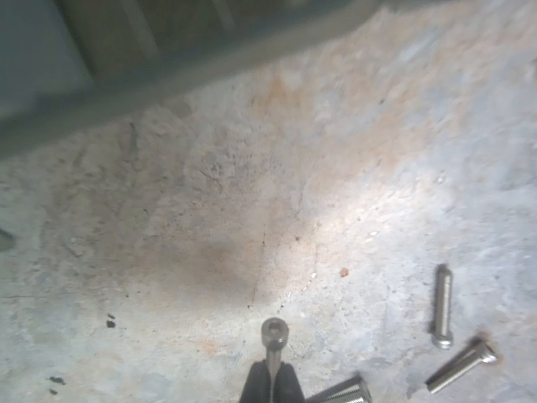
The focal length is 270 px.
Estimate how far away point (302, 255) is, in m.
0.106
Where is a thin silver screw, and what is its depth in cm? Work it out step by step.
Location: (444, 280)
Opposite edges: (442, 264), (442, 348)
Apparent size = 348 - 264 = 84 px
Real size ≈ 3.6 cm
Depth = focal length · real size / apparent size = 270 · 3.6 / 84 = 11.6 cm
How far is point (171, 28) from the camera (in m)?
0.074
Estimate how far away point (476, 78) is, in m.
0.082
